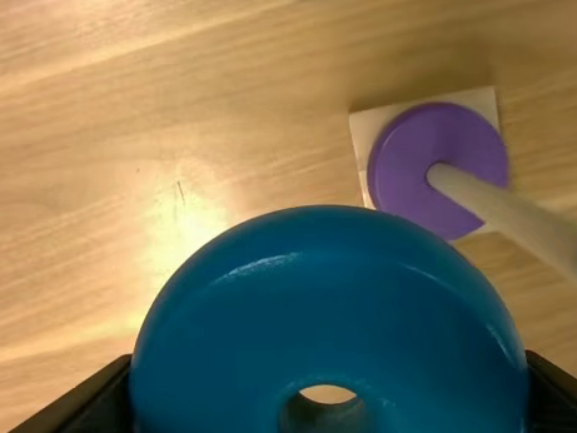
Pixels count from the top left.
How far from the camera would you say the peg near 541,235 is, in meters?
0.134 m.
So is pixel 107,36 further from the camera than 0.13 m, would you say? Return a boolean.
True
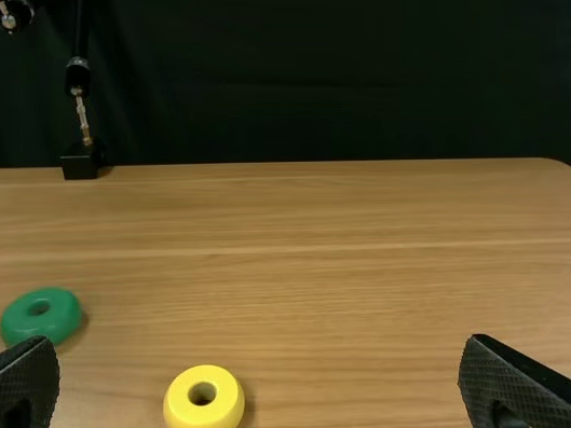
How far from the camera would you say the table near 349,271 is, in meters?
0.401 m.
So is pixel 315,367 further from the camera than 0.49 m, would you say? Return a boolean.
False
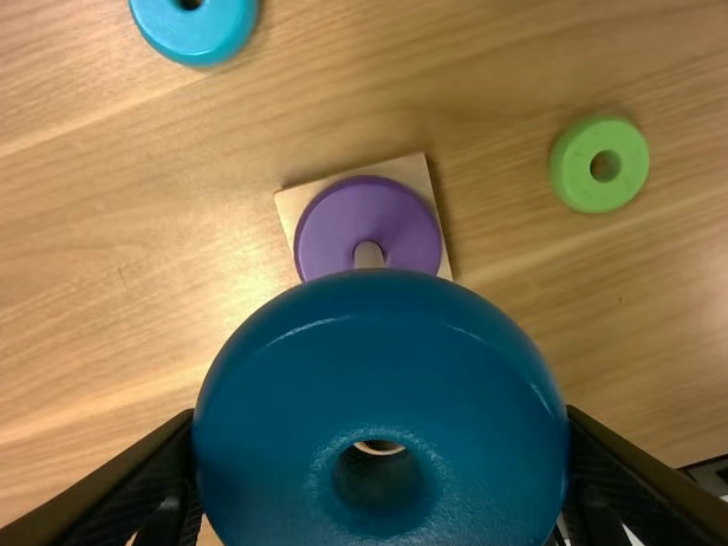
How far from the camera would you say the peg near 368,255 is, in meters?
0.227 m.
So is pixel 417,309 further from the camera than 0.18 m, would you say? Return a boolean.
False
